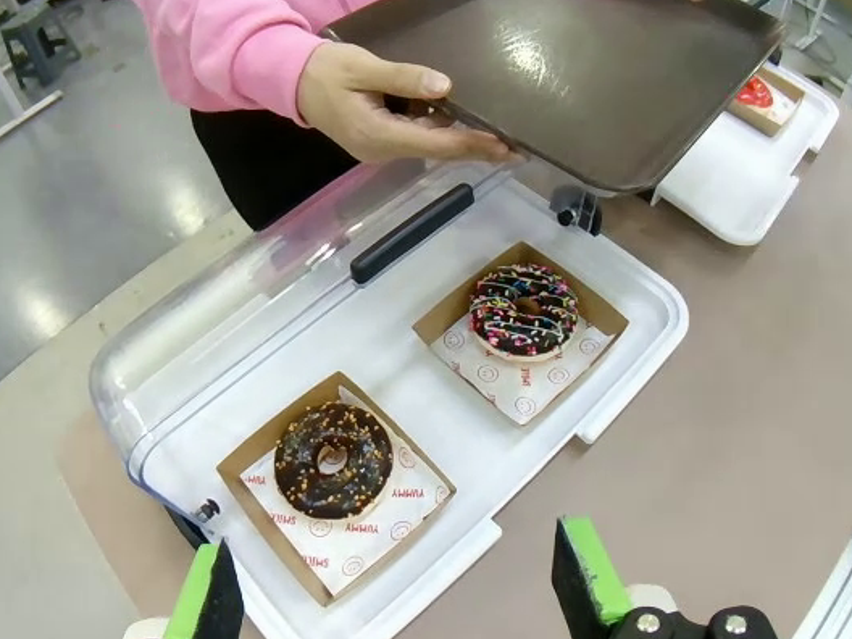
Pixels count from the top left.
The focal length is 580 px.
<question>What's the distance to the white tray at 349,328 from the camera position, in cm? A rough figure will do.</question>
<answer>53 cm</answer>
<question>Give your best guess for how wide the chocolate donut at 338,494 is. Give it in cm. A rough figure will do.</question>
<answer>9 cm</answer>
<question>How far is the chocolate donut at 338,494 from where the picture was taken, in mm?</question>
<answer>426 mm</answer>
